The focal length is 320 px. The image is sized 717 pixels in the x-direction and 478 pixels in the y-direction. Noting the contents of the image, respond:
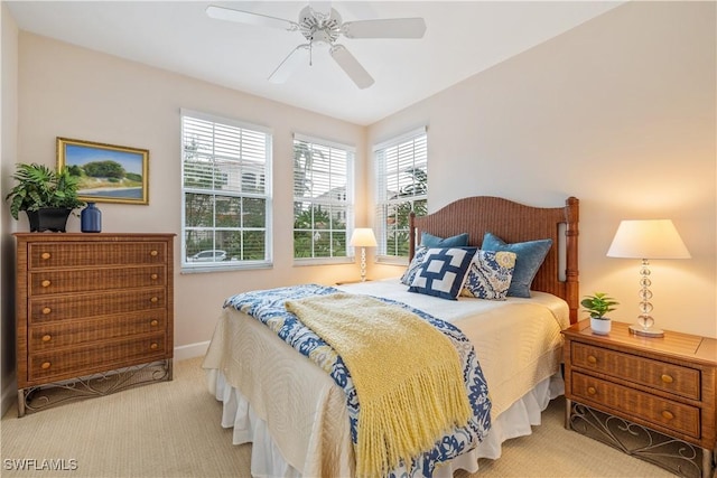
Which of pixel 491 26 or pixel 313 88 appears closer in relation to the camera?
pixel 491 26

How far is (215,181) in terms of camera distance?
10.8ft

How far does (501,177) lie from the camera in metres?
2.88

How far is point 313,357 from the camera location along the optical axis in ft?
4.08

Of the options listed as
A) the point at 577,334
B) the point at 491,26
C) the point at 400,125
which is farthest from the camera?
the point at 400,125

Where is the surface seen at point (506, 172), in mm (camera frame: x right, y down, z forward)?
(1312, -584, 2840)

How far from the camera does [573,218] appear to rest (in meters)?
2.35

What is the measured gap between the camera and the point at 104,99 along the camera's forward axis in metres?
2.71

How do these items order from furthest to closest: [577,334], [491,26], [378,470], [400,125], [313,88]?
[400,125], [313,88], [491,26], [577,334], [378,470]

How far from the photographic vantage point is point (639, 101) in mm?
2115

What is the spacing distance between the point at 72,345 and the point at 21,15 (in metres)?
2.33

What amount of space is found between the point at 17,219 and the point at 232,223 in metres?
1.56

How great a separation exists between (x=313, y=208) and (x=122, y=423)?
2.68 m

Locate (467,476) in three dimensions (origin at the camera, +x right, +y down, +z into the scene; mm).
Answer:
(532, 1157, 1564)

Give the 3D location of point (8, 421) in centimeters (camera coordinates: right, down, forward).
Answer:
(-218, 114, 200)

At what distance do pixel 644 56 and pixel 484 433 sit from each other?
8.28 ft

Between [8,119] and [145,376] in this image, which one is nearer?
[8,119]

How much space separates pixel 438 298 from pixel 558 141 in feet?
5.14

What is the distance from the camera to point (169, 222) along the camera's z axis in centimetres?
300

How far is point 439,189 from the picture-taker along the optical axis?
3439 millimetres

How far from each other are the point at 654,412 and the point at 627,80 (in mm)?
2046

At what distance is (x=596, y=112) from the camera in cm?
230
